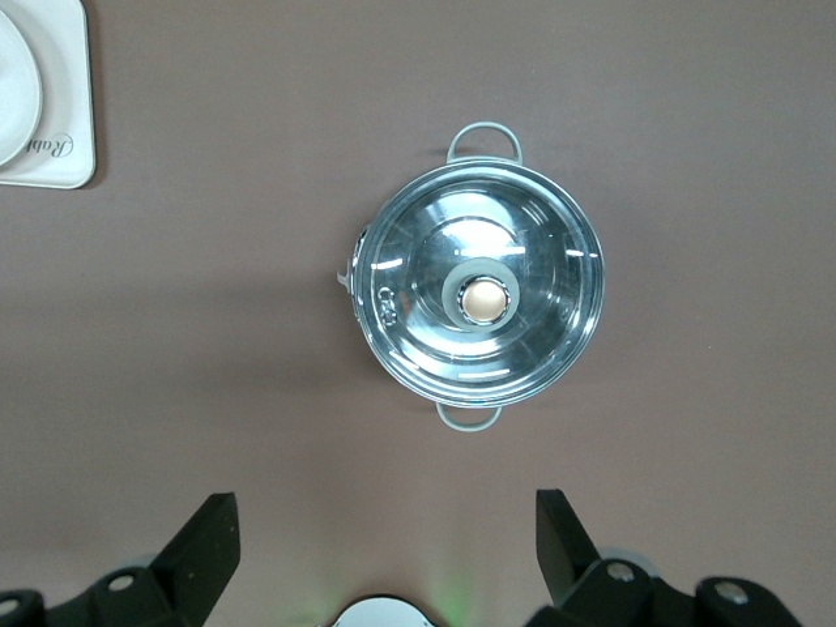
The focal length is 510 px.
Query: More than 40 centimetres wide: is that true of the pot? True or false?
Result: False
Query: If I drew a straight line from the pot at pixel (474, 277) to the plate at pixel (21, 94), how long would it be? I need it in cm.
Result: 56.3 centimetres
